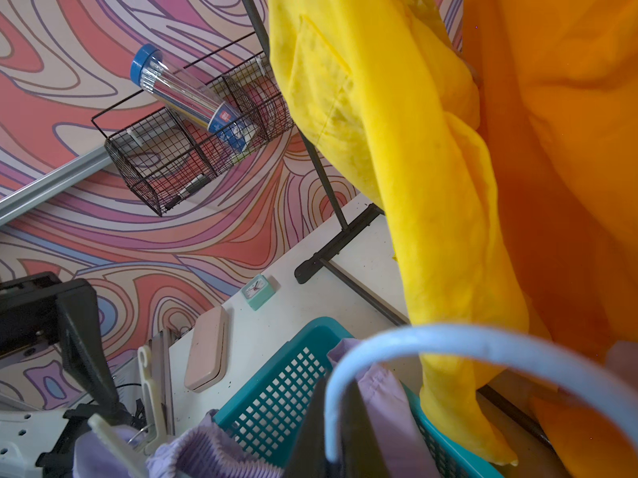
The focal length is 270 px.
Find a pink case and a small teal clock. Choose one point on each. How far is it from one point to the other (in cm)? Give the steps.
Pink case: pixel (207, 361), depth ≈ 50.8 cm
Small teal clock: pixel (257, 291), depth ≈ 60.2 cm
Offset in the image plane ≈ 12.6 cm
Depth offset = 60.2 - 50.8 = 9.4 cm
Straight-line distance = √(offset in the image plane² + depth offset²) = √(12.6² + 9.4²) = 15.7 cm
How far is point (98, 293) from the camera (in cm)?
58.2
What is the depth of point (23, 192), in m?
0.452
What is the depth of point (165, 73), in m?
0.447
